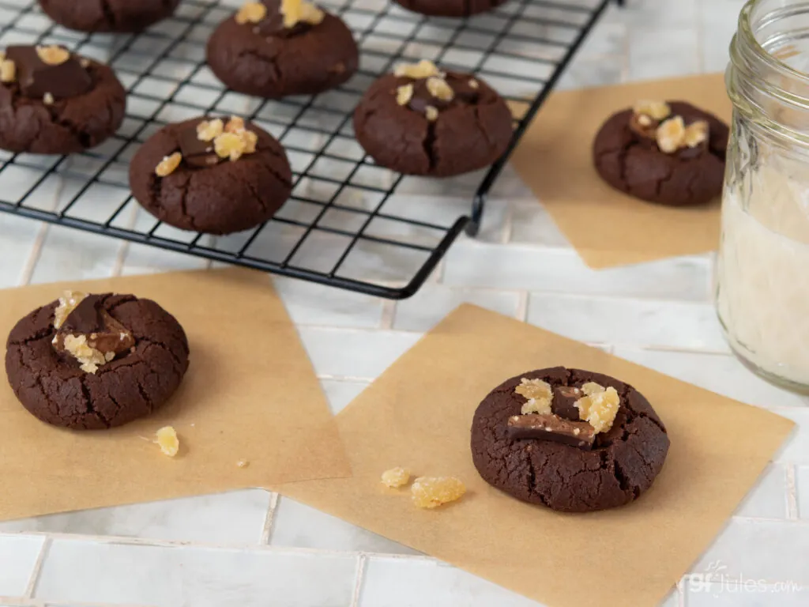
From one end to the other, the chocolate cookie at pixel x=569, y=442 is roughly 2.3 inches.
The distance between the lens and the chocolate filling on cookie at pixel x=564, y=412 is 18.9 inches.
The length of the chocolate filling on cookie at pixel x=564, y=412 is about 1.3 inches.
